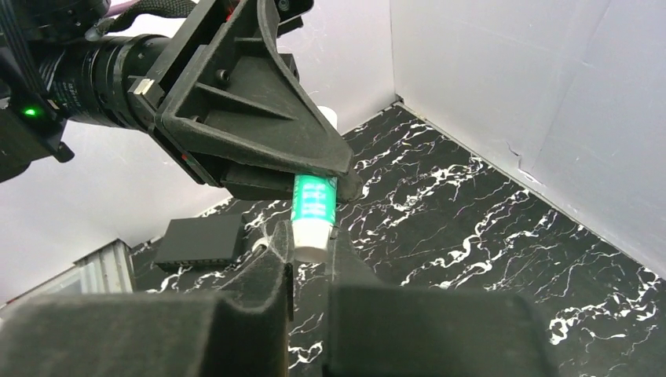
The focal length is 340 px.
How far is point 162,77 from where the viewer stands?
0.156m

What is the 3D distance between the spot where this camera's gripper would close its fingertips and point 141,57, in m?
0.139

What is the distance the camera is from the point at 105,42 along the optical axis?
0.195 meters

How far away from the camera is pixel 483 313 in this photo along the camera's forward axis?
1.25 inches

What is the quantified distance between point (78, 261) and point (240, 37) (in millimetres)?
744

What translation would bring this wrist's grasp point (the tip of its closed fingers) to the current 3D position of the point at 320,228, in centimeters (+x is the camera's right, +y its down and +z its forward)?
(0.3, -0.3, -1.2)

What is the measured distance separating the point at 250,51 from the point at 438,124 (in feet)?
2.234

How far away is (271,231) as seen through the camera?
670 millimetres

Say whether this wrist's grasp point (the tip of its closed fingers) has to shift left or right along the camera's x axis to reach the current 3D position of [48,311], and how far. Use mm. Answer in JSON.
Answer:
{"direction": "left", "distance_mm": 19}

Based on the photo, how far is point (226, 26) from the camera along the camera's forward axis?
16.8cm

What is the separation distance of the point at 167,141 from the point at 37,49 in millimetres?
108

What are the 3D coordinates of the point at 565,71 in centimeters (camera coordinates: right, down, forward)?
(34.5, -17.8, 50.0)

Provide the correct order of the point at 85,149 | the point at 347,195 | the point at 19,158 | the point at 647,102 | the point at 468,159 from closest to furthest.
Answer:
the point at 347,195 < the point at 19,158 < the point at 647,102 < the point at 85,149 < the point at 468,159

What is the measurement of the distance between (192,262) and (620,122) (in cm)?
72.0

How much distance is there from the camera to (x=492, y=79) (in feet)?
2.032

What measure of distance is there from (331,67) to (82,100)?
0.613 meters

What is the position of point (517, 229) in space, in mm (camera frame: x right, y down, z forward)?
(317, 65, 584)

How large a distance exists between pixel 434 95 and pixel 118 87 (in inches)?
27.56

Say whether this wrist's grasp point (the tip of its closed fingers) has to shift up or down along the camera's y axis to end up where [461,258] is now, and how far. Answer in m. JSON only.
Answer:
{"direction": "down", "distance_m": 0.093}

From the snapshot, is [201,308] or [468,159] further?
[468,159]

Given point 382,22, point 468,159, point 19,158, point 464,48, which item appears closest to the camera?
point 19,158

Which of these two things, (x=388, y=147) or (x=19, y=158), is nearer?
(x=19, y=158)

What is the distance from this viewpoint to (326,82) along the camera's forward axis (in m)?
0.768

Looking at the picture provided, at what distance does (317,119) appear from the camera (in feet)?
0.507

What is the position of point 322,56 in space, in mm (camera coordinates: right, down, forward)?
(-24, -288, 721)

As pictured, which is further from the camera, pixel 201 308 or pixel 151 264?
pixel 151 264

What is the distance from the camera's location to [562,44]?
1.593 ft
